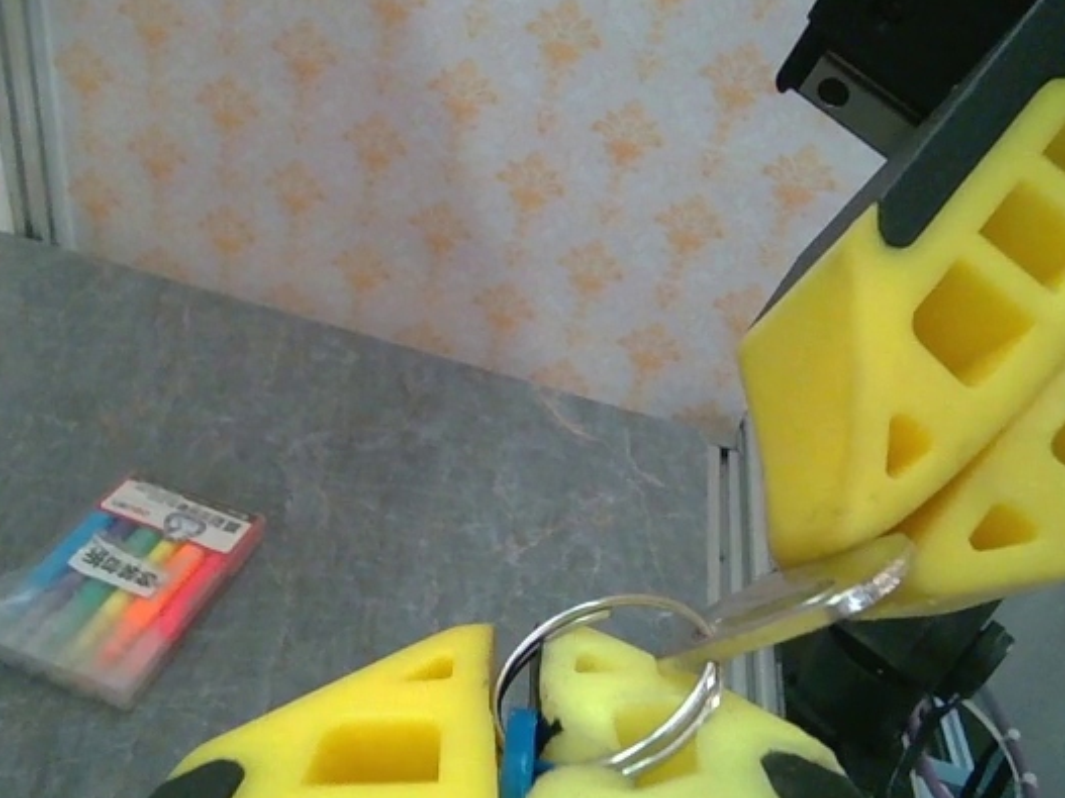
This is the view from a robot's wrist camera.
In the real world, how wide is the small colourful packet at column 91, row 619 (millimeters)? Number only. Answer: 128
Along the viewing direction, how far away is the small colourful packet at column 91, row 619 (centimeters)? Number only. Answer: 40.9
